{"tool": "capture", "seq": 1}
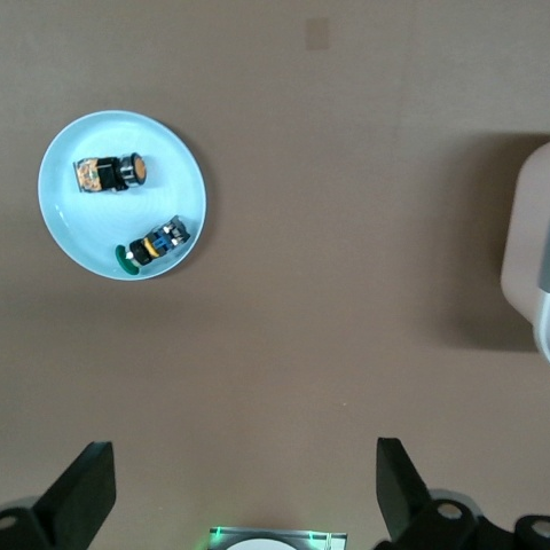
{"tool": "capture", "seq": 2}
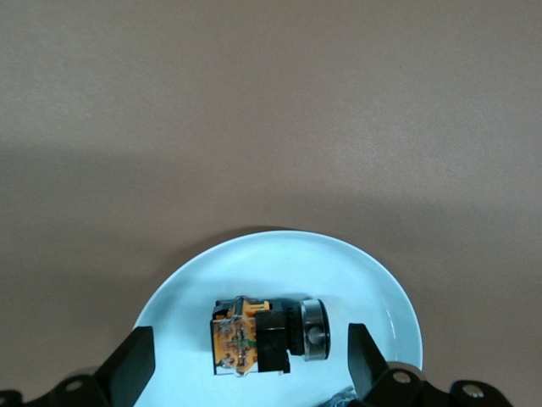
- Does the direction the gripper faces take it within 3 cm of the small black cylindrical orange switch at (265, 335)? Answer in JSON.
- {"estimate": true}
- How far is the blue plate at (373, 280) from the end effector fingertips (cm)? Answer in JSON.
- {"estimate_cm": 8.5}
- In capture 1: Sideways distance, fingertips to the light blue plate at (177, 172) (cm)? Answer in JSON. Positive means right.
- {"right_cm": -10.0}
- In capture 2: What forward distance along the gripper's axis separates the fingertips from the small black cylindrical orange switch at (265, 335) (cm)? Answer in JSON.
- {"estimate_cm": 1.5}
